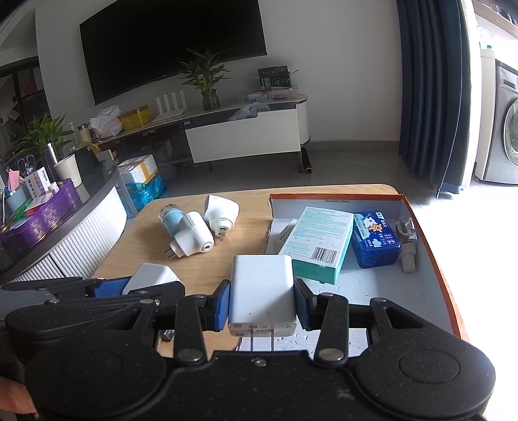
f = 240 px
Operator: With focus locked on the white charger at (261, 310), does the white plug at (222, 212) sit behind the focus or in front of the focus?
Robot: Behind the focus.
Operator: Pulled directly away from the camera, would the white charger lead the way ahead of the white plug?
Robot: No.
